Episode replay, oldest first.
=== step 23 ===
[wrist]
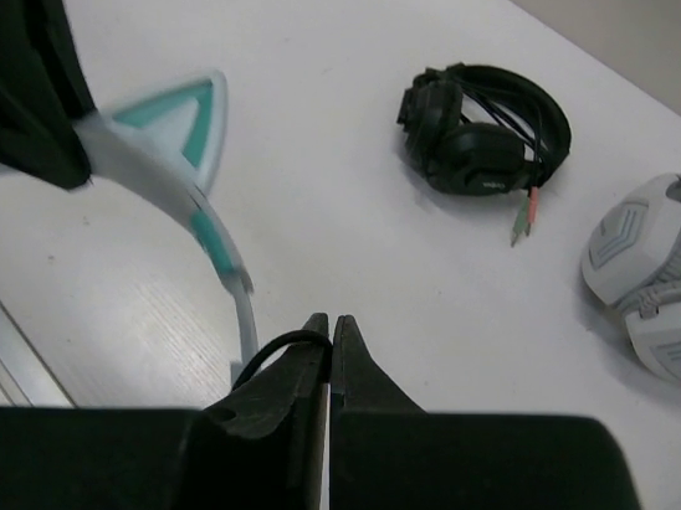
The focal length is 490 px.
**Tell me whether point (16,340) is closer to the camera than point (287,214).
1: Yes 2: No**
1

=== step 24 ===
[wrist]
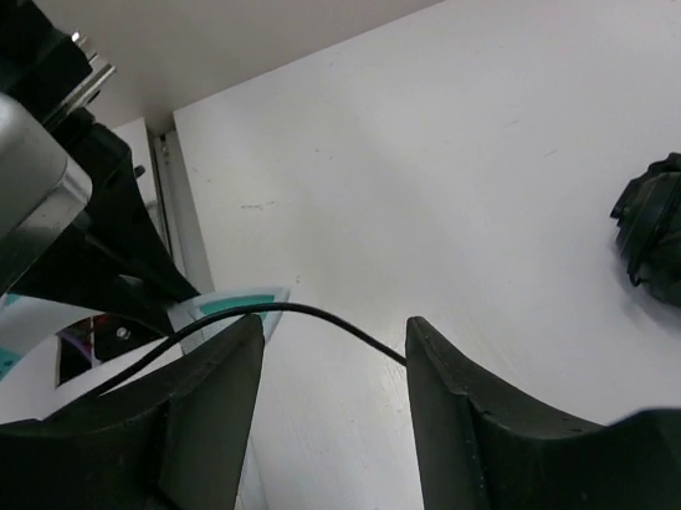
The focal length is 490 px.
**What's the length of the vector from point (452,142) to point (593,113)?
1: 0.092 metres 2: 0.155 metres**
2

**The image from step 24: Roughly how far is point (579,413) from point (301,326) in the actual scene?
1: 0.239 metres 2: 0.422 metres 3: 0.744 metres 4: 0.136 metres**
1

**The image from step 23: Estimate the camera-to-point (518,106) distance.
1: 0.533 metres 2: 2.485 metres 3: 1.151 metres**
1

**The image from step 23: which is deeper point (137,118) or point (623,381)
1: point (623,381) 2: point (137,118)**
1

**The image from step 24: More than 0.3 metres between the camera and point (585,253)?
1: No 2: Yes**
2

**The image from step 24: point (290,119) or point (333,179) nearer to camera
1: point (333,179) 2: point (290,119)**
1

